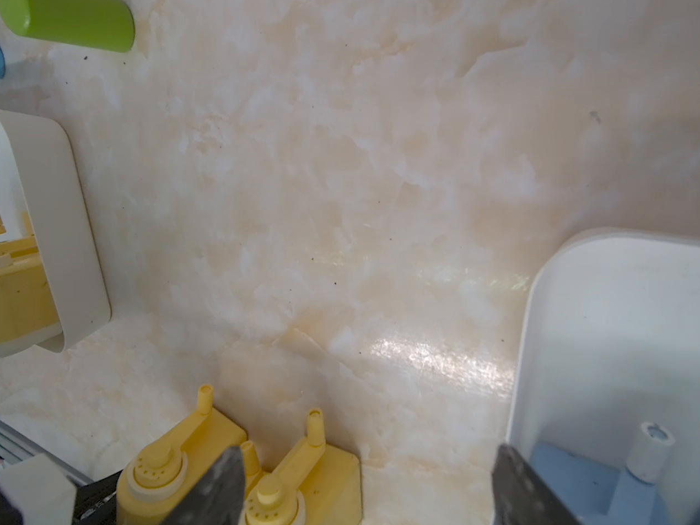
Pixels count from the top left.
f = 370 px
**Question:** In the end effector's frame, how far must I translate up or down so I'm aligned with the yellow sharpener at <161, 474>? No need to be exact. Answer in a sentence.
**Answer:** Go 5 inches down.

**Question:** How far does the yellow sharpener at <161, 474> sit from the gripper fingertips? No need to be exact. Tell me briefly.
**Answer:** approx 8 inches

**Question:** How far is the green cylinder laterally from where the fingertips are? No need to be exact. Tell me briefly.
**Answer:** Should be 7 inches left.

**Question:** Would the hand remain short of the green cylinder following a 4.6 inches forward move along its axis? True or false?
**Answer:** True

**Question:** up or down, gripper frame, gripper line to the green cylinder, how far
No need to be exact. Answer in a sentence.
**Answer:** The green cylinder is 4 inches up.

